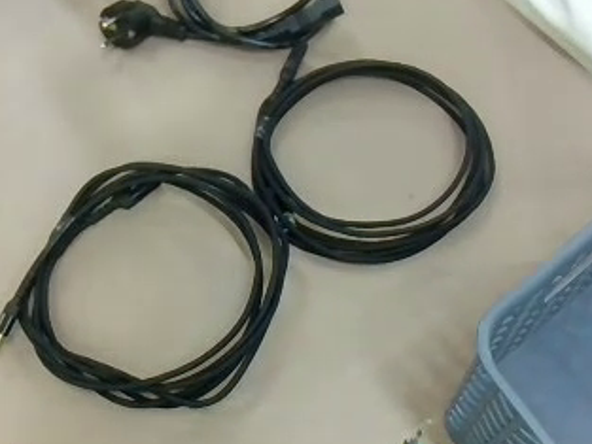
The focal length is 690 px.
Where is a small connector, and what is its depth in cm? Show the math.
Pixel: (129, 23)
Edge pixels: (99, 24), (180, 24)
Apparent size = 180 - 99 = 81 px
True size ≈ 6.4 cm
Distance = focal length * true size / apparent size = 690 * 6.4 / 81 = 54.5 cm
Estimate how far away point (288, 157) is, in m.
0.47
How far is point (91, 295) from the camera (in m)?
0.44
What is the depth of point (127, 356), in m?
0.42
